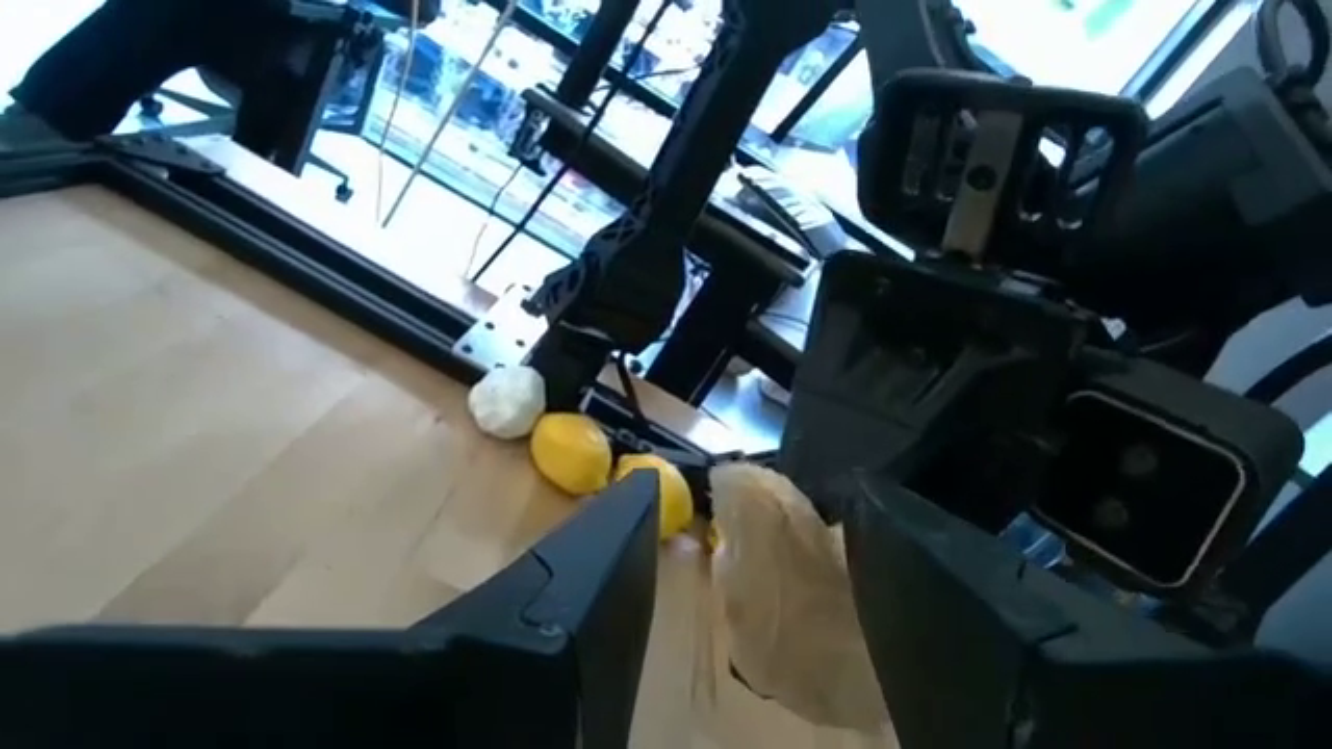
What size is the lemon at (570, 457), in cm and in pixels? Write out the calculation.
True size ≈ 5.8 cm
Endpoints: (570, 415), (570, 494)
Size in pixels = 494 − 415 = 79 px
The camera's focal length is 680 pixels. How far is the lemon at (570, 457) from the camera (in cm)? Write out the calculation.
Depth = focal length × true size / size in pixels = 680 × 5.8 / 79 = 49.9 cm
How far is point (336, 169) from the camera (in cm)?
236.0
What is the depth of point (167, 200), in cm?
49.2
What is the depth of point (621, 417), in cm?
58.1
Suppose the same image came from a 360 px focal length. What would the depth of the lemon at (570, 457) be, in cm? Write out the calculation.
Depth = focal length × true size / size in pixels = 360 × 5.8 / 79 = 26.4 cm
